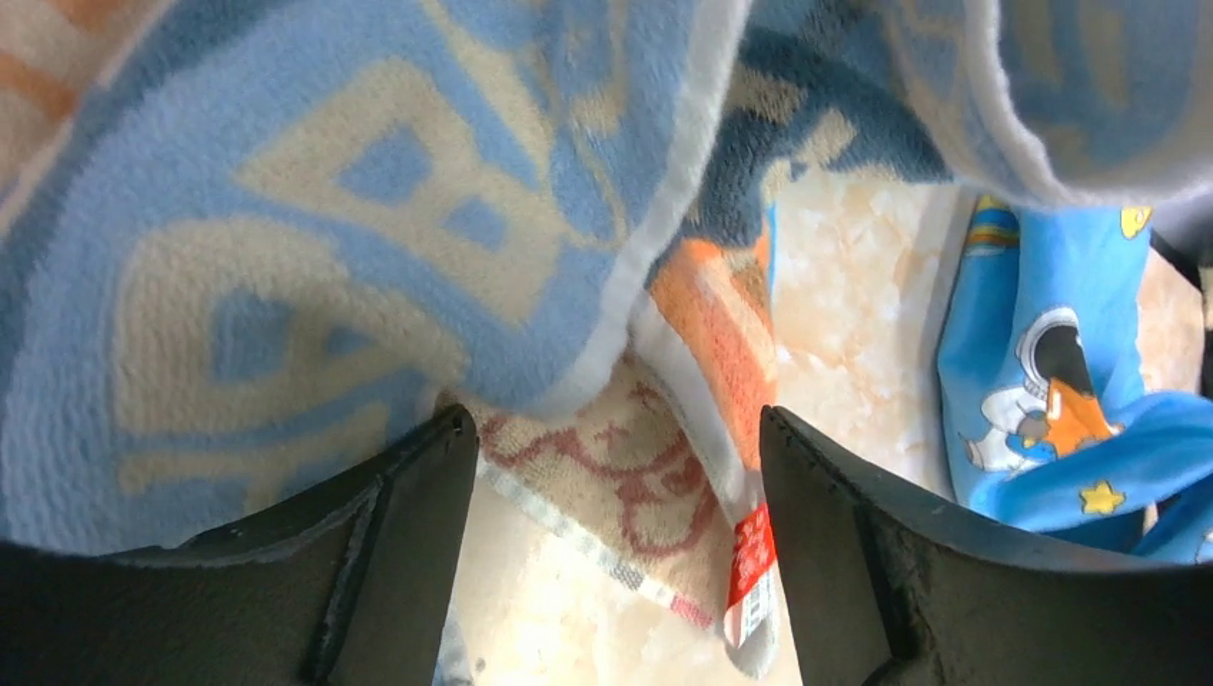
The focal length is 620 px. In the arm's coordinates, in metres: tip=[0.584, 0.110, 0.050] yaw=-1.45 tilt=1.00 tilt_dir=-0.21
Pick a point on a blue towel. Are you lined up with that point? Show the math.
Blue towel: at (1076, 449)
Where the gripper would land if it went straight down: (599, 420)
Error right in the image ~ 0.169 m
Error up in the image ~ -0.013 m
Image right, in the arm's axes = (cos(yaw), sin(yaw)) = (cos(-1.45), sin(-1.45)) = (0.121, -0.993)
Image up, in the arm's axes = (-sin(yaw), cos(yaw)) = (0.993, 0.121)
Move = error right * image right + error up * image up = 0.169 * (0.121, -0.993) + (-0.013) * (0.993, 0.121) = (0.008, -0.169) m
New position = tip + move = (0.584, 0.110) + (0.008, -0.169) = (0.592, -0.059) m
Length of the move = sqrt(0.008**2 + (-0.169)**2) = 0.169 m
Lined up (within 0.02 m)? 0.169 >= 0.02, so no
